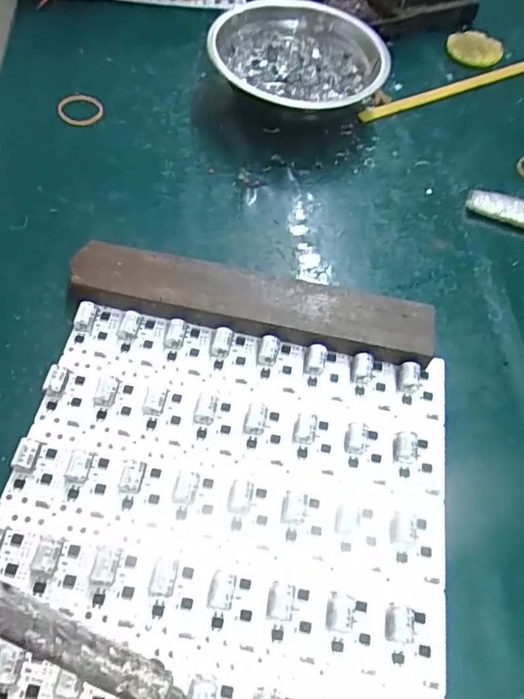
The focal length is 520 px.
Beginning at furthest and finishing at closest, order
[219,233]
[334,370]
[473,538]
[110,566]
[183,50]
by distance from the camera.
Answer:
[183,50]
[219,233]
[334,370]
[473,538]
[110,566]

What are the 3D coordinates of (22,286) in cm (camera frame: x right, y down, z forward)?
(-13.7, -3.6, 29.9)

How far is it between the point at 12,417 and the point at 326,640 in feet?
0.59

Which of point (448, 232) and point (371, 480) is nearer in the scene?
point (371, 480)

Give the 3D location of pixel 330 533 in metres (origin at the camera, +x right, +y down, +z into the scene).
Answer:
(0.031, 0.085, 0.240)

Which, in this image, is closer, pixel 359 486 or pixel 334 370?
pixel 359 486

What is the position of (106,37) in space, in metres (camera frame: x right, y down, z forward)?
(-0.130, -0.262, 0.439)

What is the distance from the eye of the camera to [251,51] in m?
0.39

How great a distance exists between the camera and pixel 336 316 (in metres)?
0.28

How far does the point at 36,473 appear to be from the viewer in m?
0.24

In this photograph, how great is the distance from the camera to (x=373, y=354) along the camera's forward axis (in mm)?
279

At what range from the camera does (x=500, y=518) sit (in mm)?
251

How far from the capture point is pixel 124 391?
26.8 centimetres

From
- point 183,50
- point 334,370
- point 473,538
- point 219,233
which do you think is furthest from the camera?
point 183,50

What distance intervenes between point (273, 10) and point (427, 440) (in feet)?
1.05

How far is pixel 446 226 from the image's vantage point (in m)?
0.34

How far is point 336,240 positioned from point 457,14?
275mm

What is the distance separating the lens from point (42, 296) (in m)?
0.30

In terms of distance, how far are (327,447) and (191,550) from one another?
0.08 meters

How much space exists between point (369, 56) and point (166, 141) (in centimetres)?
15.7

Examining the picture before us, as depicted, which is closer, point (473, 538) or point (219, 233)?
point (473, 538)

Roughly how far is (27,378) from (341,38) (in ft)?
1.07

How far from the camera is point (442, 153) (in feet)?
1.23
